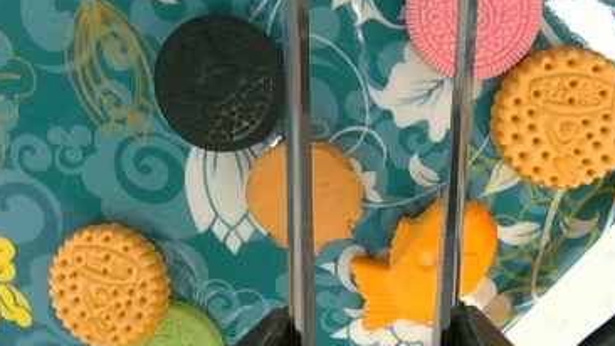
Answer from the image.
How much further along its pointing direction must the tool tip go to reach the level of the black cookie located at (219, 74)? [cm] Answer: The black cookie located at (219, 74) is 10.3 cm ahead.
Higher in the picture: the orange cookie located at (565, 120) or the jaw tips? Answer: In the picture, the orange cookie located at (565, 120) appears higher than the jaw tips.
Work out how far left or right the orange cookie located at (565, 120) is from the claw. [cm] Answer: 6.4 cm right or so.
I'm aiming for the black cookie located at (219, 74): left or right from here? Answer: Left, as far as I can tell.
